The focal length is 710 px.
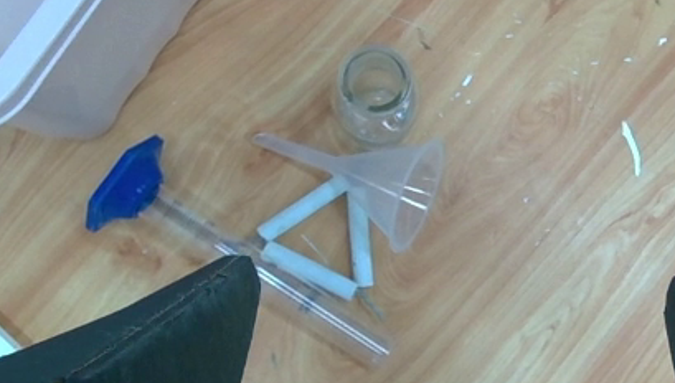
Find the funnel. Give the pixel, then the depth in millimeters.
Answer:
(393, 185), 388 millimeters

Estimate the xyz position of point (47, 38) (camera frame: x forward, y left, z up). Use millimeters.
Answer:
(274, 102, 55)

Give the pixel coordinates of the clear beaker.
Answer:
(377, 94)

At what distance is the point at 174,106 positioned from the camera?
1.384ft

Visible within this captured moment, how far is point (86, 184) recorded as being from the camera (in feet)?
1.37

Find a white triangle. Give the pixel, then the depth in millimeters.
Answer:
(317, 251), 405 millimeters

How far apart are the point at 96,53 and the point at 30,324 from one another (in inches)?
6.30

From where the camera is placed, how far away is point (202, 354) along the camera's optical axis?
0.412ft

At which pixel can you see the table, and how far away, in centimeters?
(674, 18), 41.5 centimeters

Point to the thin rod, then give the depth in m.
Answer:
[202,230], 0.408 m

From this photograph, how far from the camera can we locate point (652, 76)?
16.17 inches

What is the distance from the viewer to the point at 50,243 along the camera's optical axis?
1.358ft

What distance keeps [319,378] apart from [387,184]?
0.11m

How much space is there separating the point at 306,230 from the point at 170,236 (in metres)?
0.07

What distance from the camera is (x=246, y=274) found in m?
0.15

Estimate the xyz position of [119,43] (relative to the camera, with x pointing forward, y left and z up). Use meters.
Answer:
(0.352, 0.099, 0.069)

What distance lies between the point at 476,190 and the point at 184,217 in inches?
6.41

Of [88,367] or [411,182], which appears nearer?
[88,367]

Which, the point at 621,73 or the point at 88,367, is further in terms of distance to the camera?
the point at 621,73

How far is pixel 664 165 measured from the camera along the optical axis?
0.40m

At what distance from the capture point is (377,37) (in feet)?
1.39
